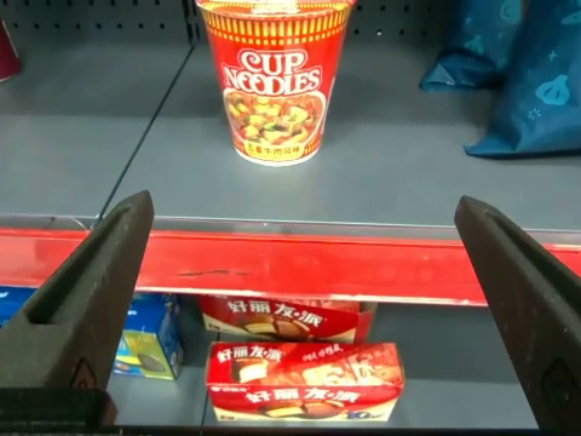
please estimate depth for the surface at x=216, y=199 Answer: Depth: 25.6 cm.
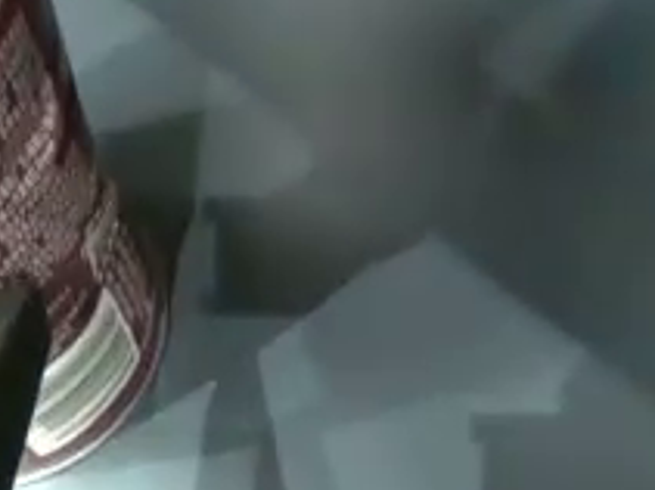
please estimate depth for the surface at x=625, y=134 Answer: Depth: 23.3 cm.
